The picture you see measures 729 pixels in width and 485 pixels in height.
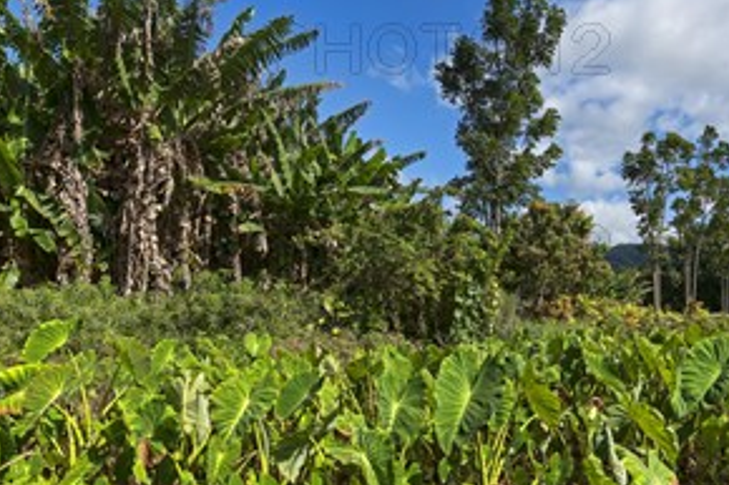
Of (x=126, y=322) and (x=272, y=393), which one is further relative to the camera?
(x=126, y=322)

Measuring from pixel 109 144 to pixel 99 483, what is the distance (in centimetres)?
989

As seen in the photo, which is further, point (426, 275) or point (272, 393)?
point (426, 275)

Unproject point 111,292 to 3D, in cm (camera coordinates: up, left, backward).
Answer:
(-73, 320, -971)

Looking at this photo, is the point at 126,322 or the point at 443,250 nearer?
the point at 126,322

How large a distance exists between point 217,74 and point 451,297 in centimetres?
454

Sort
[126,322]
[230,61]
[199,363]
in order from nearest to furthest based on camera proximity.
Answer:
[199,363]
[126,322]
[230,61]

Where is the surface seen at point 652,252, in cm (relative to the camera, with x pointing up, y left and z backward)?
(-35, -1197, -2596)

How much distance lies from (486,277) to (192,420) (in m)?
6.73

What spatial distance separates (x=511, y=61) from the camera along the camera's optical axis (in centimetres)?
1921

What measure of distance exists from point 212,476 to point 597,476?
124cm

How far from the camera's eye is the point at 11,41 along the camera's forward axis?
10.5 m

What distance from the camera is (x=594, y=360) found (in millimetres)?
2967

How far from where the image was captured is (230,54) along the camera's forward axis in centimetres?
1041

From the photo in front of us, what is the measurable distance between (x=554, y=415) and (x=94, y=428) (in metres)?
1.68

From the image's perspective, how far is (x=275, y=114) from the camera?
508 inches

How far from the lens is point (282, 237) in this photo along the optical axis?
1313 centimetres

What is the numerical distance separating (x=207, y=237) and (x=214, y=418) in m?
10.4

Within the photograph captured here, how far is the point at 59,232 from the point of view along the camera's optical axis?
10258mm

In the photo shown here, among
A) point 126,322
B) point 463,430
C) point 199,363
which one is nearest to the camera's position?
point 463,430

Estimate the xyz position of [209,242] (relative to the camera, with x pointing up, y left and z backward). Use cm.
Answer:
(-7, 260, -1281)

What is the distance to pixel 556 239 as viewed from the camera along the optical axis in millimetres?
17327

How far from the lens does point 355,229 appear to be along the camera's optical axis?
36.6 ft
